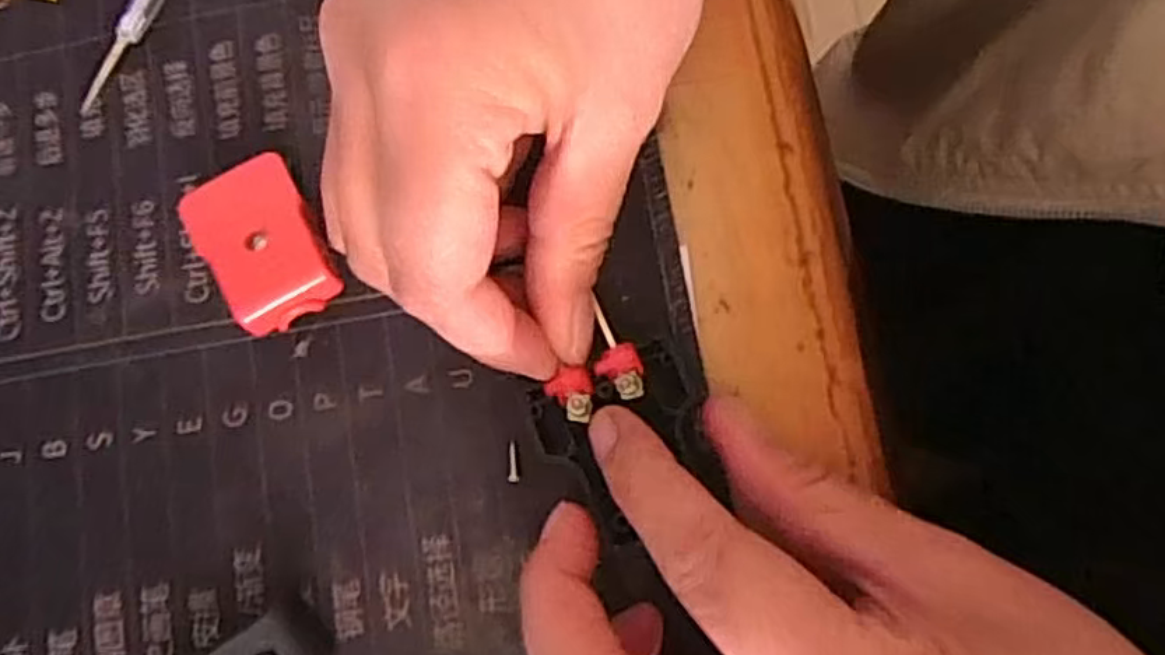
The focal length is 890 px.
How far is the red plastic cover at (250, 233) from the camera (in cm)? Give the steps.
Edge pixels: (220, 175), (294, 323)
True size ~ 4.2 cm
Size in pixels = sqrt((294 - 220)**2 + (323 - 175)**2) = 165 px
Depth = focal length * true size / size in pixels = 890 * 4.2 / 165 = 22.7 cm
